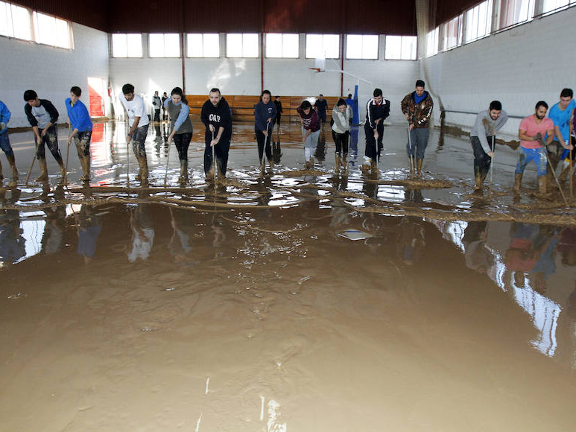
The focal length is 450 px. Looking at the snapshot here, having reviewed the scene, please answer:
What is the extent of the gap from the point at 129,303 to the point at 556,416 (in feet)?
9.33

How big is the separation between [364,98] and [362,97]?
6.7 inches

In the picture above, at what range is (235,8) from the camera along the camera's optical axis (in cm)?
3001

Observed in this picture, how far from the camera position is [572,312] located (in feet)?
10.8

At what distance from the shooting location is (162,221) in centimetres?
576

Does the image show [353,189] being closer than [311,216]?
No

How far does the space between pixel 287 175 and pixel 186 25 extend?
2535 cm

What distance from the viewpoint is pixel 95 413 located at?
7.45ft

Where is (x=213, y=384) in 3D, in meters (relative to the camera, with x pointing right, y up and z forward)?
(-0.41, -0.93, 2.48)

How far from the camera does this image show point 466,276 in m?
3.96

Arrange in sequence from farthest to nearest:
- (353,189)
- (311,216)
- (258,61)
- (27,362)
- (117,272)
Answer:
(258,61) → (353,189) → (311,216) → (117,272) → (27,362)

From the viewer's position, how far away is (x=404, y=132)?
2231 centimetres

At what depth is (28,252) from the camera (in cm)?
460

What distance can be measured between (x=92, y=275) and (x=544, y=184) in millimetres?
6834

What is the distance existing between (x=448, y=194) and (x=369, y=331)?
5.14 m

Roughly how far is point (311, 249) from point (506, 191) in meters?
4.68

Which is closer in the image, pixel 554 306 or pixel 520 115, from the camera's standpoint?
pixel 554 306

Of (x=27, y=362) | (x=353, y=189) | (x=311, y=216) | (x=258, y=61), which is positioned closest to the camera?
(x=27, y=362)

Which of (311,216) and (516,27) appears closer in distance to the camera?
(311,216)

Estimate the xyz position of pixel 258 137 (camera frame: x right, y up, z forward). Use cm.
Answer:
(-64, 174, 987)

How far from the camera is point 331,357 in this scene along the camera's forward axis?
2.73 meters

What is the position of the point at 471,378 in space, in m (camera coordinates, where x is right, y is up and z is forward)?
(1.05, -0.93, 2.53)

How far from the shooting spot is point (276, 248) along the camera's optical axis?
467 centimetres
